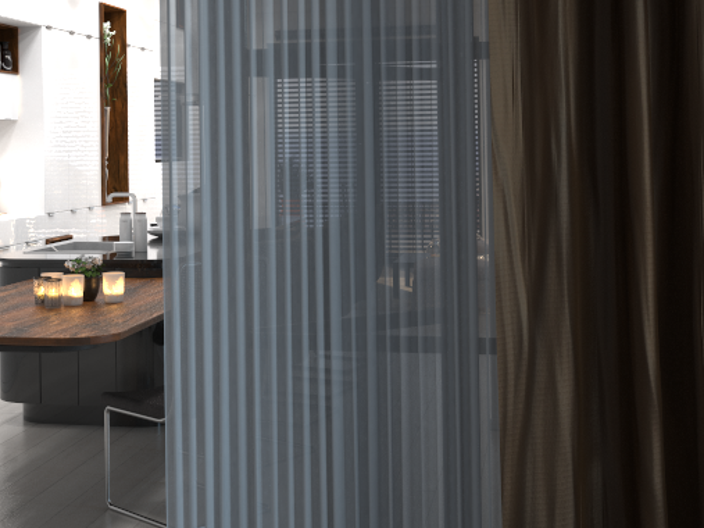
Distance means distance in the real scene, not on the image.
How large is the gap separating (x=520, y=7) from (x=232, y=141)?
52 cm

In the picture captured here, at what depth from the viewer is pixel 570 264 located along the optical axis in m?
1.77

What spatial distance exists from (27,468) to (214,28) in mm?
4080

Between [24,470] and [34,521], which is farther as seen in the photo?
[24,470]

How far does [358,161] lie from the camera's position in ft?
6.38

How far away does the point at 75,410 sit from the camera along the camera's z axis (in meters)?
6.48

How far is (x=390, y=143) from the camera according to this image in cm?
193

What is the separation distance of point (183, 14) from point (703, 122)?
81cm

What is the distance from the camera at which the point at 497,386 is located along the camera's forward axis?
193 centimetres

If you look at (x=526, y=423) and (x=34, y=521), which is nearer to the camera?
(x=526, y=423)

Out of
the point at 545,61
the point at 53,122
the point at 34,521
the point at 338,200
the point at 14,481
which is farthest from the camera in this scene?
the point at 53,122

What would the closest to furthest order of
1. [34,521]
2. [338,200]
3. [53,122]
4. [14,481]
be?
[338,200]
[34,521]
[14,481]
[53,122]

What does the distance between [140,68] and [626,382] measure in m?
10.1

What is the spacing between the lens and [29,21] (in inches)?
349

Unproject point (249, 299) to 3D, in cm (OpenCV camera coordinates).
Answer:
(-17, 6, 199)

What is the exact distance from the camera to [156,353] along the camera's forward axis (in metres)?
6.26

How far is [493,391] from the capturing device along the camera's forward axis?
1917 mm

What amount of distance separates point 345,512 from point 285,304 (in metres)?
0.34

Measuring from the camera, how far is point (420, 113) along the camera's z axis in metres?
1.89

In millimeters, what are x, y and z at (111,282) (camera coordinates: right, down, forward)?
(-1018, 82, 5194)

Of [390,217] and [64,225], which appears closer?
[390,217]

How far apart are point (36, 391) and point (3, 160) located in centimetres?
341

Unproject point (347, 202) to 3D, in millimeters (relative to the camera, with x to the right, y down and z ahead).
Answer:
(-7, -97, 1944)
